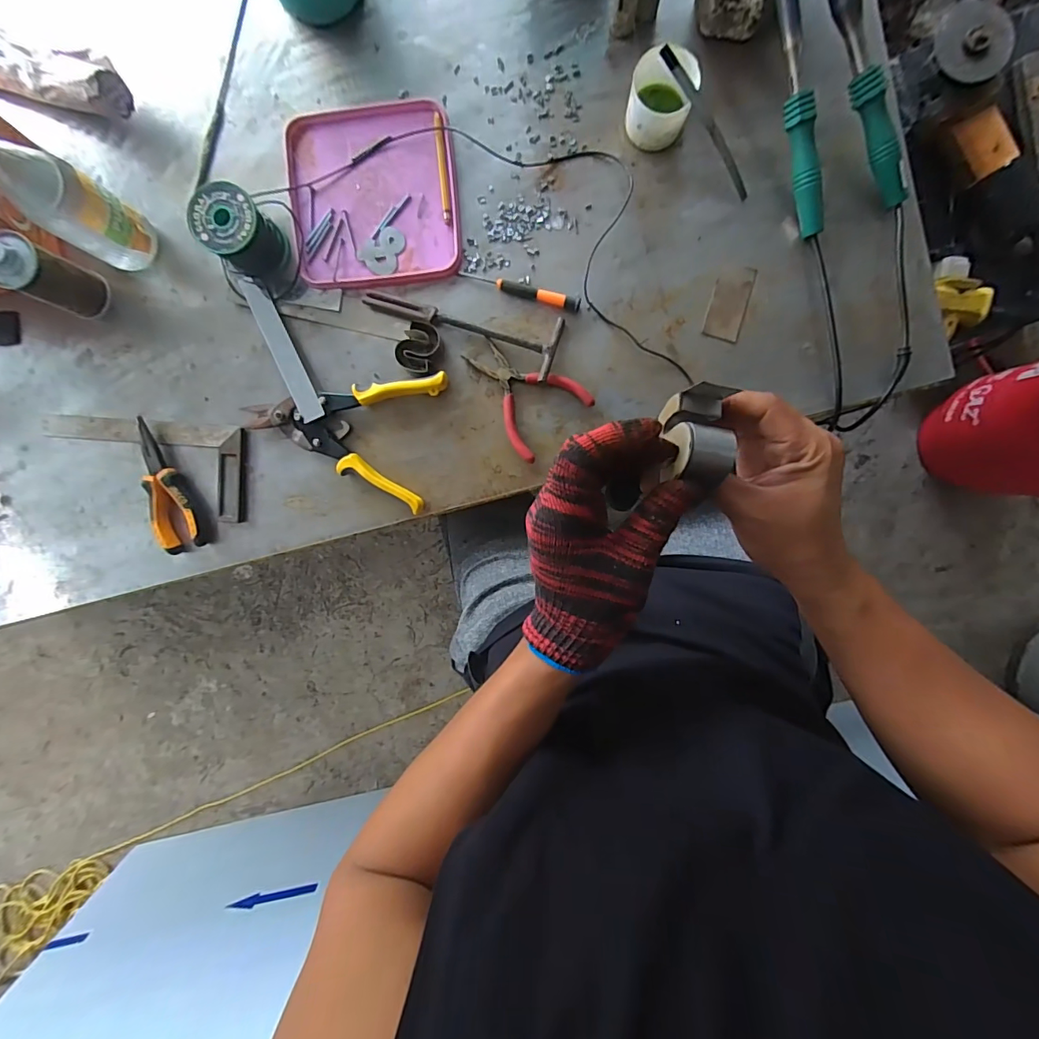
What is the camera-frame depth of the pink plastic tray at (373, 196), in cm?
52.5
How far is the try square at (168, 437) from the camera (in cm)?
55.5
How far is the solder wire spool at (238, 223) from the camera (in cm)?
50.5
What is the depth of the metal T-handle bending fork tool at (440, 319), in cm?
52.1
